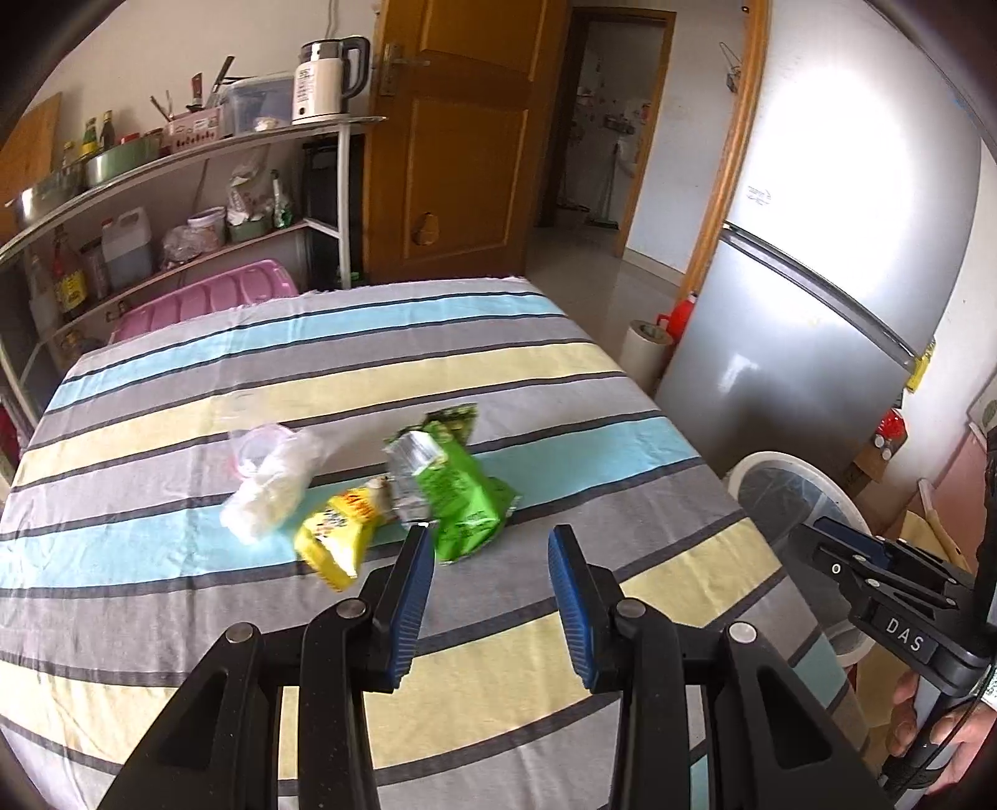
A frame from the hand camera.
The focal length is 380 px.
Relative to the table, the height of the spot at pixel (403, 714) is 0 mm.
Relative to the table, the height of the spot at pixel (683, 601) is 0 mm.
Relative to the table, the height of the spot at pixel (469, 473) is 35 mm.
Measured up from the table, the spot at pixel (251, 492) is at 24 mm.
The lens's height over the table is 169 mm.
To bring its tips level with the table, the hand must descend 53 mm.
